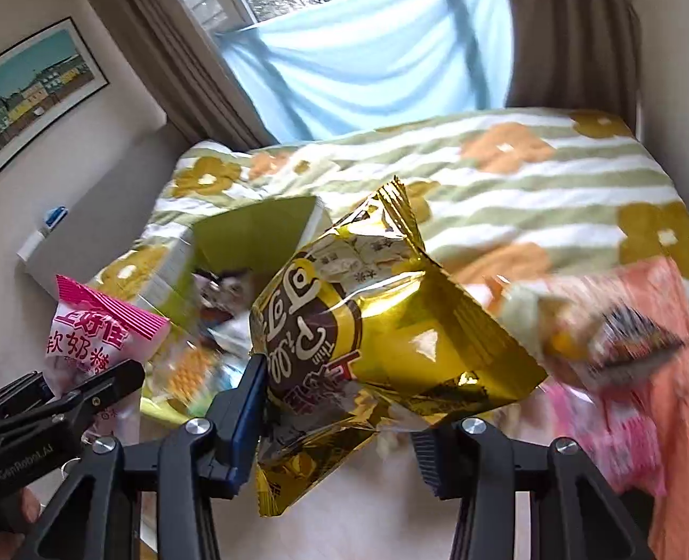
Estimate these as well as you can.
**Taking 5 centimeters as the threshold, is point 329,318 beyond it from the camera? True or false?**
True

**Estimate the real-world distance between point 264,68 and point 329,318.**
164.0 centimeters

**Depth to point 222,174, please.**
125.5 centimeters

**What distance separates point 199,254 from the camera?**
50.3 centimeters

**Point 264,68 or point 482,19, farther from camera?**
Point 264,68

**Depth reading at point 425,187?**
84.2 centimeters

